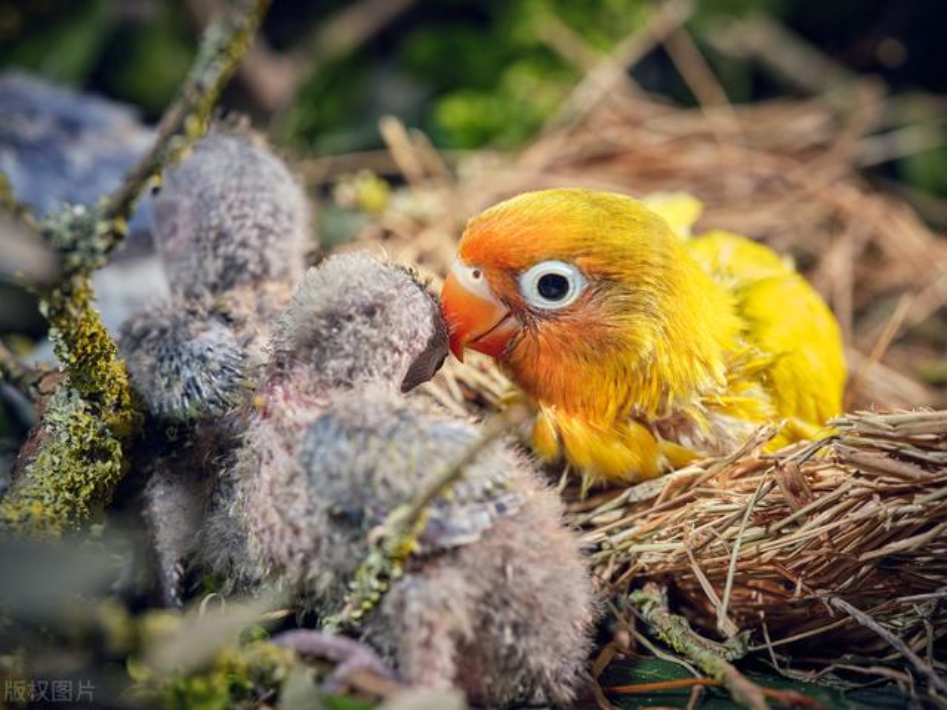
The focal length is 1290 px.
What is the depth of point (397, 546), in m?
0.201
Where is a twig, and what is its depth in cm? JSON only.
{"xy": [409, 528], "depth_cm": 20.1}
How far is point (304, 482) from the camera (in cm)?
21.0
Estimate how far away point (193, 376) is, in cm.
23.1
